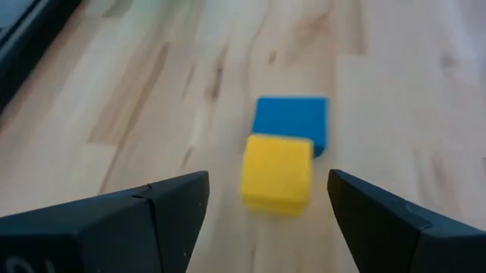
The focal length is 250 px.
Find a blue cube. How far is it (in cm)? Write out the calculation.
Location: (292, 123)
Opposite edges: (252, 127), (326, 127)
Apparent size = 326 − 252 = 74 px
True size ≈ 3.8 cm
Distance from the camera = focal length × true size / apparent size = 250 × 3.8 / 74 = 12.8 cm
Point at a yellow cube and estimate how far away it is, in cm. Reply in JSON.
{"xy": [277, 174], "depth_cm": 10.6}
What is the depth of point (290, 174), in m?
0.10
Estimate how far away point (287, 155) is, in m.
0.11
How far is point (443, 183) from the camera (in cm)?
12.6
